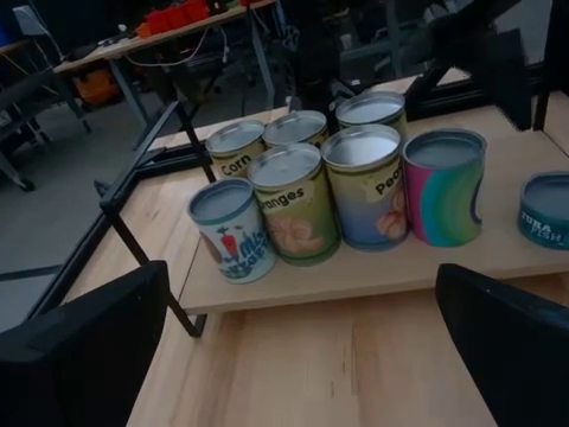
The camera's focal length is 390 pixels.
Query: Left/right offset of the flat teal can at <568, 210> with respect to the end effector? In mm, please.
Result: Right 221 mm.
Query: distance from camera to the flat teal can at <568, 210>? In mm, please.
Result: 303 mm.
